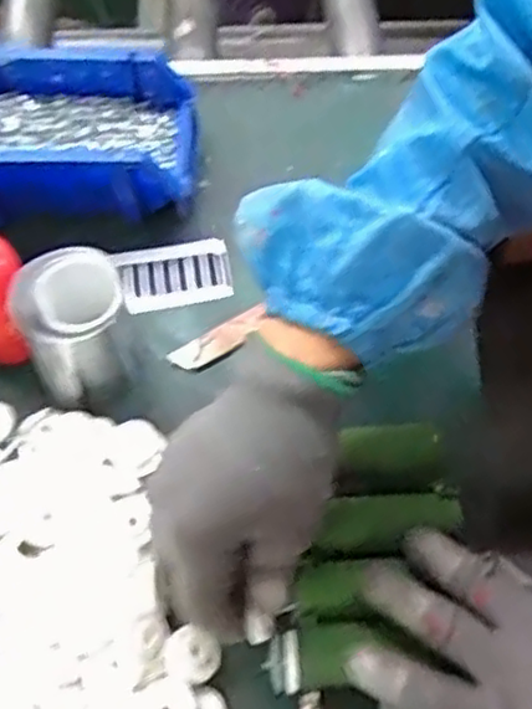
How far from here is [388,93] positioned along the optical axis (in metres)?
0.605

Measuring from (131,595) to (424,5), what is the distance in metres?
1.782

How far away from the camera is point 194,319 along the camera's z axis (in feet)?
1.701

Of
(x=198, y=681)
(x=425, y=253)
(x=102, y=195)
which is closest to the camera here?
(x=425, y=253)

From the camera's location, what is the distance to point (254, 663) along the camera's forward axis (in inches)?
16.15

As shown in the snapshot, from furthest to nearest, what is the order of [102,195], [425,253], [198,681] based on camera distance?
[102,195]
[198,681]
[425,253]

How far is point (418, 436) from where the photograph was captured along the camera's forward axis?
1.437 feet

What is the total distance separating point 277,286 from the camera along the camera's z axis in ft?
1.188

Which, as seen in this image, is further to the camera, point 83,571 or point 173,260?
point 173,260

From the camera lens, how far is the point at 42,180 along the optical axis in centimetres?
51.2

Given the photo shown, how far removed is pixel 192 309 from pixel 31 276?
0.114 meters

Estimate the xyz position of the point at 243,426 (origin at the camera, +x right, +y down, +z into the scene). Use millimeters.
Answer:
(-9, 30, 337)

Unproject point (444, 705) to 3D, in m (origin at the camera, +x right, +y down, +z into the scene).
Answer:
(0.078, 0.151, 0.349)

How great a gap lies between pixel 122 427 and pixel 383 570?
0.173 m

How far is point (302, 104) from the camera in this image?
58.9 cm

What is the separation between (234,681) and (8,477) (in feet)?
0.551

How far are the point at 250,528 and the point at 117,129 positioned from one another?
32.3 cm

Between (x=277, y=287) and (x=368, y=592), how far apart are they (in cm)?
15.4

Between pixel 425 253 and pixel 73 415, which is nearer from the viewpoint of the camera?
pixel 425 253

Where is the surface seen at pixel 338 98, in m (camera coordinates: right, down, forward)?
(0.056, -0.199, 0.595)

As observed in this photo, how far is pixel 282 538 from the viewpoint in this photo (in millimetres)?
357

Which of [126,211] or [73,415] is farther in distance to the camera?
[126,211]

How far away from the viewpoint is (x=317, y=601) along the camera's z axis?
1.305 ft
